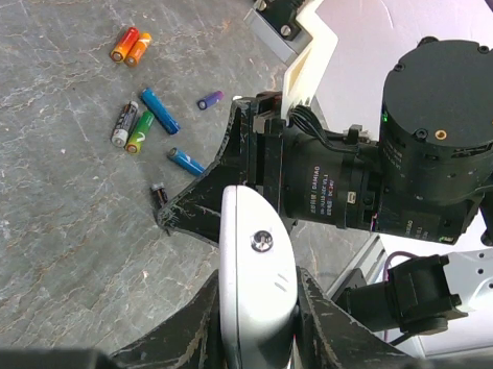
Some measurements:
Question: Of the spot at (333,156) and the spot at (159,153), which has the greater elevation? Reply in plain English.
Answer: It's the spot at (333,156).

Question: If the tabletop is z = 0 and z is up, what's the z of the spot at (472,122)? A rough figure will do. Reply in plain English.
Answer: Its height is 22 centimeters.

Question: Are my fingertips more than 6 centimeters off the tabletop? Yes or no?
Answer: Yes

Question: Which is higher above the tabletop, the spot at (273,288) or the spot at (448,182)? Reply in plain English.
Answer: The spot at (448,182) is higher.

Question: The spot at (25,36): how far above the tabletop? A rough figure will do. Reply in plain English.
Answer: It's 0 centimeters up.

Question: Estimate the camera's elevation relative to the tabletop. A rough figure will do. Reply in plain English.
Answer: The camera is at 22 centimeters.

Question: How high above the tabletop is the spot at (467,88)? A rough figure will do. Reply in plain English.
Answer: Its height is 22 centimeters.

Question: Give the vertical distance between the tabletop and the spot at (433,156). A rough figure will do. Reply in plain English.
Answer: Its height is 20 centimeters.

